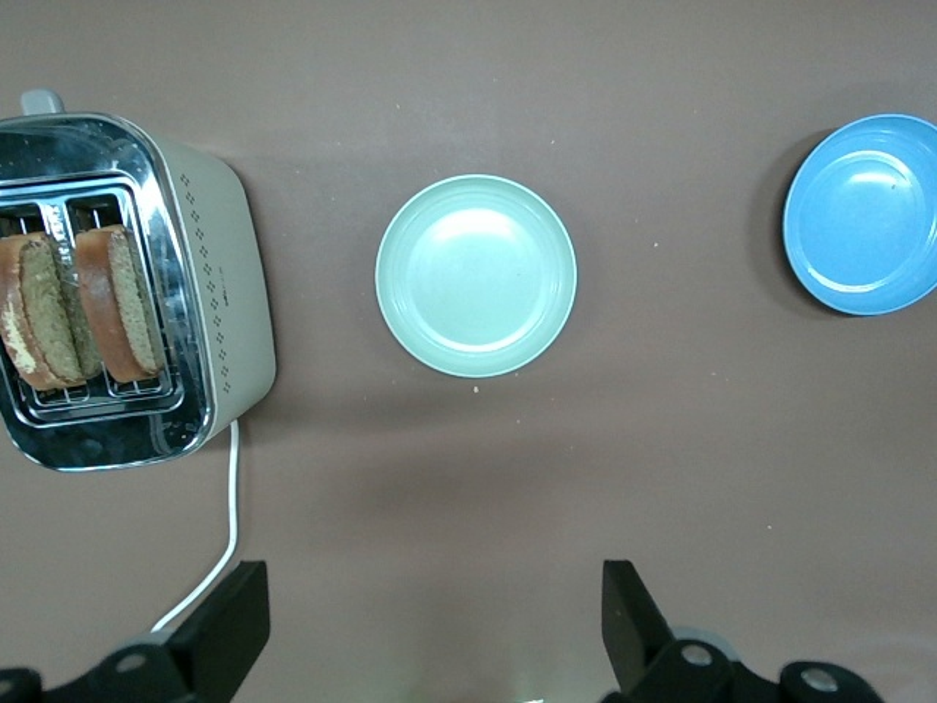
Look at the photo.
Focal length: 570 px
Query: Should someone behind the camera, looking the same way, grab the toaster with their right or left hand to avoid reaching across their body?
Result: left
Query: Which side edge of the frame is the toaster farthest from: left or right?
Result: right
